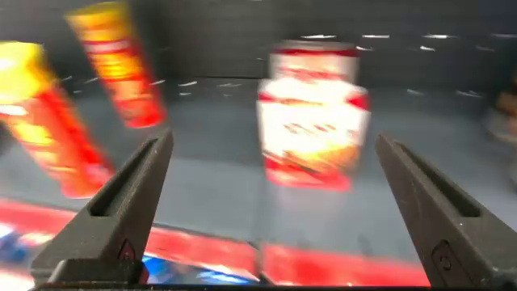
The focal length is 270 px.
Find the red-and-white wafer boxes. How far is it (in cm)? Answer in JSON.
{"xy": [313, 122], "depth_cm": 28.1}
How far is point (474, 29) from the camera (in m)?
0.350
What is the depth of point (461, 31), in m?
0.355
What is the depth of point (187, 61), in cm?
48.7
